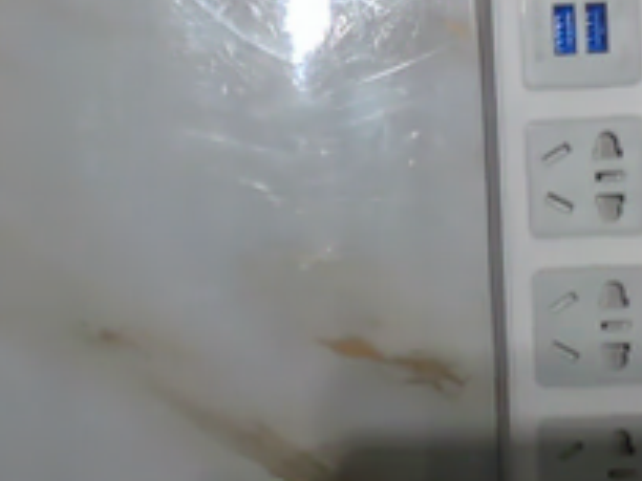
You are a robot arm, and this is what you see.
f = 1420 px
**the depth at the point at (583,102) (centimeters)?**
Approx. 39.6 cm.

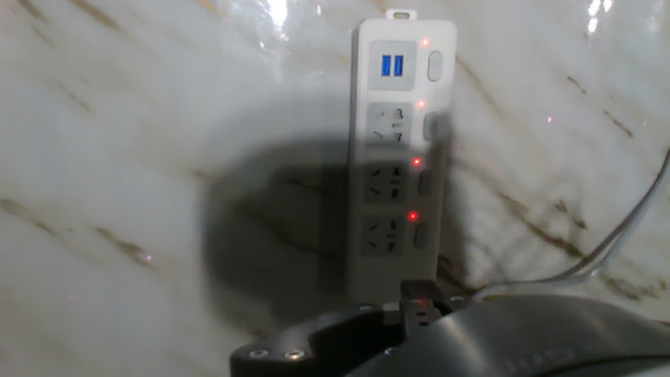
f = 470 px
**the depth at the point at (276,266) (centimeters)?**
Approx. 38.9 cm.

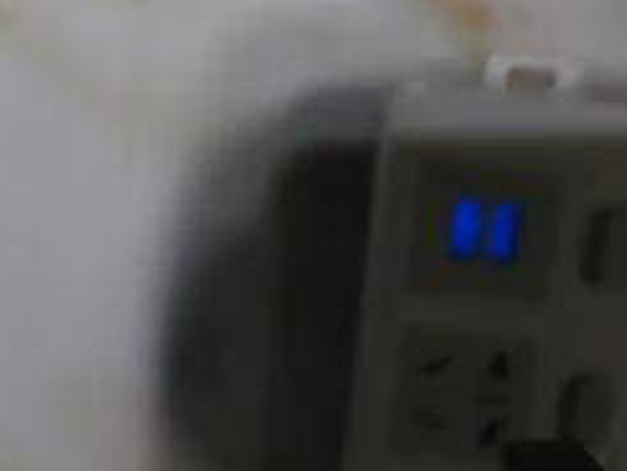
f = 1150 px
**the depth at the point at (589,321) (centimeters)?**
Approx. 26.9 cm.

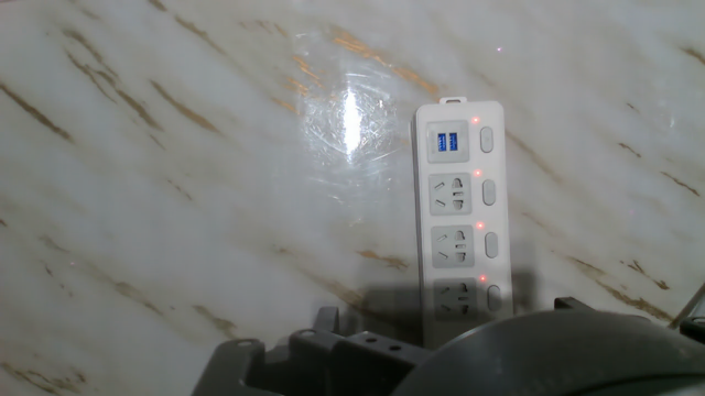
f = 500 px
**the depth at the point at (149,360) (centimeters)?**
Approx. 42.9 cm.

